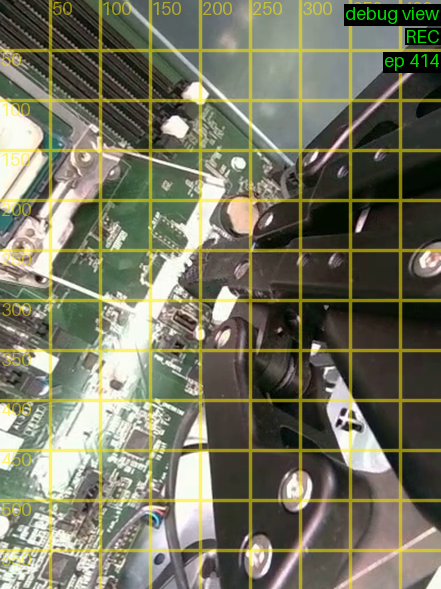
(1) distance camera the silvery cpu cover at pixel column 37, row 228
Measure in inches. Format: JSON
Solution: {"value_in": 7.2}
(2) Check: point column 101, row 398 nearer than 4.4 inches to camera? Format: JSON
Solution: {"value": false}
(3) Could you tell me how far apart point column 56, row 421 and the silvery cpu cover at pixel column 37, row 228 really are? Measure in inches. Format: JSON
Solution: {"value_in": 3.1}
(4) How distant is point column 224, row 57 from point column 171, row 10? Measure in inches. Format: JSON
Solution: {"value_in": 1.1}
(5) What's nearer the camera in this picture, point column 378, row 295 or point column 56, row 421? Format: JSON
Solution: {"value": "point column 378, row 295"}
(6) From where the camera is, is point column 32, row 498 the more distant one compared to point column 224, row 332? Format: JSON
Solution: {"value": true}
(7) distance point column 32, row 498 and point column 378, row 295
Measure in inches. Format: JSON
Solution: {"value_in": 6.9}
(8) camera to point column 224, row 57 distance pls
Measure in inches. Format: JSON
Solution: {"value_in": 8.0}
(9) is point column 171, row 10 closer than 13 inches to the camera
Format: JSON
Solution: {"value": true}
